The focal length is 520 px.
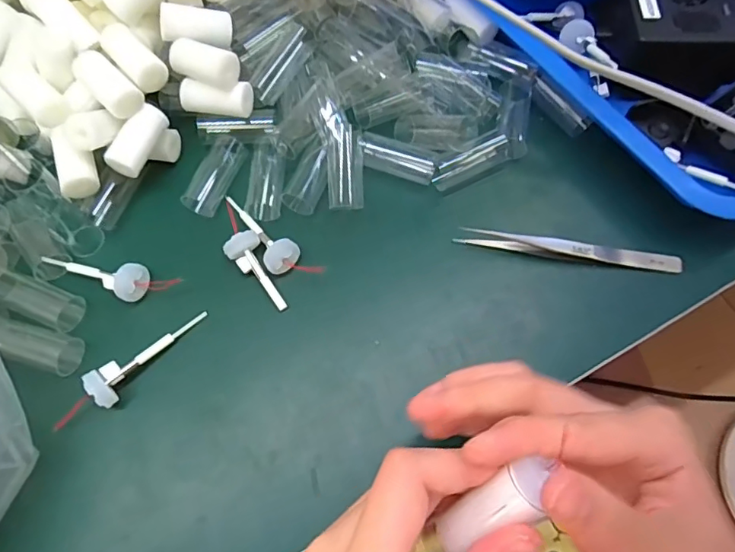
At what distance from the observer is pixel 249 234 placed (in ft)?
0.980

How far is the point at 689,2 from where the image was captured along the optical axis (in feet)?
1.027

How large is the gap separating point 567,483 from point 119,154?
0.904 feet

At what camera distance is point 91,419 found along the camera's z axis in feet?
0.886

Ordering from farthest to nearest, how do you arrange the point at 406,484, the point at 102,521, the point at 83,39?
the point at 83,39 → the point at 102,521 → the point at 406,484

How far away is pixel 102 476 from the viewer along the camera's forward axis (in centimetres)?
26.1

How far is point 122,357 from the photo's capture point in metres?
0.276

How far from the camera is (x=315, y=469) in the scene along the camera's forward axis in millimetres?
262

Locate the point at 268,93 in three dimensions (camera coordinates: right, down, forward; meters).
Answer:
(-0.064, -0.118, 0.332)

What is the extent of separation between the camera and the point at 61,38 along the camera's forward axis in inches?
11.62

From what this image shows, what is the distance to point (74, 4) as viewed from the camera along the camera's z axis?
1.008 ft

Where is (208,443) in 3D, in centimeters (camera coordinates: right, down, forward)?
(-8.3, 8.7, 26.7)

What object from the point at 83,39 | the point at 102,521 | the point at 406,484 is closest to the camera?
the point at 406,484

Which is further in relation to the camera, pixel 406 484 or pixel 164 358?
pixel 164 358

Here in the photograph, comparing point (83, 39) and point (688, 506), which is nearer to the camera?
point (688, 506)

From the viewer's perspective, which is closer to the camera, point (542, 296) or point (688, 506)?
point (688, 506)

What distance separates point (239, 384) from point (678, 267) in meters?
0.260

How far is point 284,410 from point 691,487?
182mm

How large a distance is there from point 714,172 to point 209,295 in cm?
29.8

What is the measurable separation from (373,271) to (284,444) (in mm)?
108

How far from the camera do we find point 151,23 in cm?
31.9

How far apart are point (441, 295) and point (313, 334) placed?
0.077m

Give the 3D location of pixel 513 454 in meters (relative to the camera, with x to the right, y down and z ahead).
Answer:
(0.046, 0.056, 0.163)
